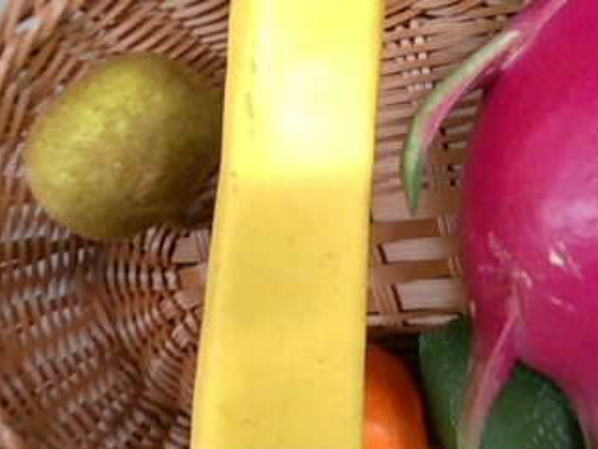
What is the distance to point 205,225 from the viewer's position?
0.287 metres

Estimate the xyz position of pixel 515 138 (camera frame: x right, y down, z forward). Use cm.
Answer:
(4.8, -1.9, 16.0)

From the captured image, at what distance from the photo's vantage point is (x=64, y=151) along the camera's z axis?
0.767ft

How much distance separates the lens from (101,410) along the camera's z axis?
0.963 feet

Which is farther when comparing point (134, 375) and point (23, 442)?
point (134, 375)

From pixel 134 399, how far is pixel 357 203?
0.199 m

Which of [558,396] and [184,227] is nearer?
[558,396]

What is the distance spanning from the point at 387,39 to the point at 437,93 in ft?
0.282

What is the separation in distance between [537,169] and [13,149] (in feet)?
0.612

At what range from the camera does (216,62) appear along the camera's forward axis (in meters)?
0.275

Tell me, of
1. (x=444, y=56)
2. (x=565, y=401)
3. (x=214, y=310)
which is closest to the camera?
(x=214, y=310)

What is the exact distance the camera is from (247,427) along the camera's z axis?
0.425ft

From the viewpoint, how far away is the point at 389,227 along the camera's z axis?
27.1cm

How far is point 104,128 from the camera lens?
23.1 centimetres

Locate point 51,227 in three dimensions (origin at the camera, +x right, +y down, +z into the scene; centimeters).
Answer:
(-9.7, 0.2, 28.6)

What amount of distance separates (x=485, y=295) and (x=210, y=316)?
73mm

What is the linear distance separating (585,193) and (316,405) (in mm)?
71

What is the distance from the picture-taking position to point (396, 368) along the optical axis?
0.837 feet

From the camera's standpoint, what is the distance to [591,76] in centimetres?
15.2

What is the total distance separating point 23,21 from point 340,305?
6.55 inches

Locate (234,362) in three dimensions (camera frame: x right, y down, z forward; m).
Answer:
(-0.012, 0.026, 0.132)

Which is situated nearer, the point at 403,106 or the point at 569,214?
the point at 569,214

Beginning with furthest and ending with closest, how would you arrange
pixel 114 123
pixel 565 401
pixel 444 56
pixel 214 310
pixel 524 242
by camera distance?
pixel 444 56, pixel 114 123, pixel 565 401, pixel 524 242, pixel 214 310
